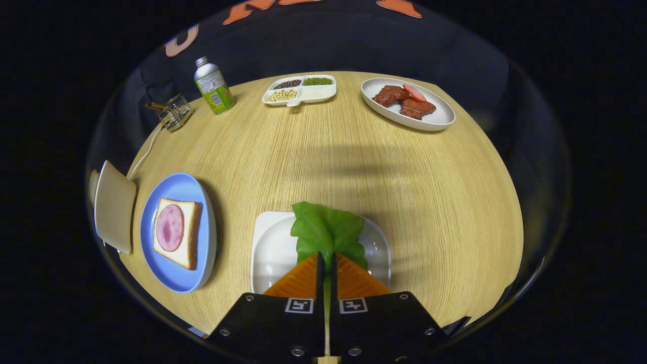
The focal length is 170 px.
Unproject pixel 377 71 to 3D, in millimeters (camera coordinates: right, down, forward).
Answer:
(168, -457, 409)

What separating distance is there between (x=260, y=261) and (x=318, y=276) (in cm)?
8.7

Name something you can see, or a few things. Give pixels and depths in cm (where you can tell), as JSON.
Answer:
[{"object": "round pink ham slice", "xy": [170, 227]}, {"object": "bread slice", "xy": [92, 184]}, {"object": "round wooden table", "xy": [354, 167], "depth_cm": 21.7}, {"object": "green leaf", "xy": [325, 230], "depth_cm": 15.0}, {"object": "cream toaster", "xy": [113, 204]}, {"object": "plug", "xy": [174, 111]}]

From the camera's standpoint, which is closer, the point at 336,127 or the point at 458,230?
the point at 458,230

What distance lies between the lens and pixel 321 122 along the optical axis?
263mm

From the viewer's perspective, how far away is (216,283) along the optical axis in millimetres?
142

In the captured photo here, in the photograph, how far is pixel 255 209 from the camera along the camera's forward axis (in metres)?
0.193

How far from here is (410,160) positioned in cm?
21.9

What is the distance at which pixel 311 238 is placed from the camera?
5.86 inches

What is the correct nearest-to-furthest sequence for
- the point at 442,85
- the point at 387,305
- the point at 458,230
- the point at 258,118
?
1. the point at 387,305
2. the point at 458,230
3. the point at 258,118
4. the point at 442,85

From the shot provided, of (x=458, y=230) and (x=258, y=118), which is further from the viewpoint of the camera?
(x=258, y=118)

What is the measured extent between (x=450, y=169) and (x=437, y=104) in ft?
0.650

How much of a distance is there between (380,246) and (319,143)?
18.0cm

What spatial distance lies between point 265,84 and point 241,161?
13.59 inches

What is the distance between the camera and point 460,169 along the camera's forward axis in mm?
208

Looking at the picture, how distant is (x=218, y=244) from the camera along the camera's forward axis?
0.169m

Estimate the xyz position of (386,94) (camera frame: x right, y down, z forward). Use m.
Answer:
(0.111, -0.204, 0.254)

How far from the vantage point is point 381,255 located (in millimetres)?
152
